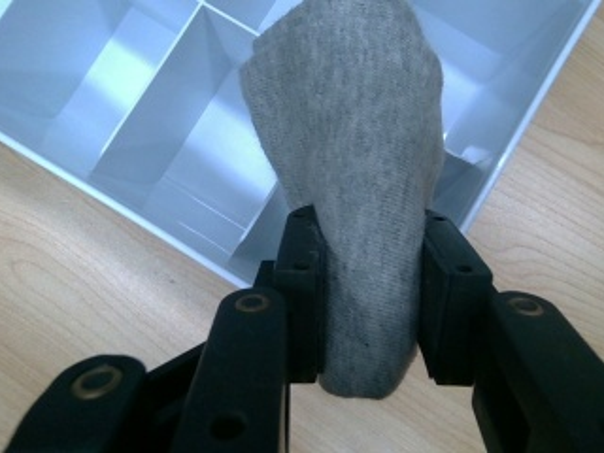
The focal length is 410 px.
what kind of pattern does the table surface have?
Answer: it has a light wood grain pattern.
Between the spot at (214, 144) and the rolled grey knitted sock at (357, 170), how far is it? Roughly is fine.
Answer: 0.14 meters.
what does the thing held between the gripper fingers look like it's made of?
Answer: it looks like soft knitted fabric.
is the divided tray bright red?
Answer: no, it's white or pale blue.
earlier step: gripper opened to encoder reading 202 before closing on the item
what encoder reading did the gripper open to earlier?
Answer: 202
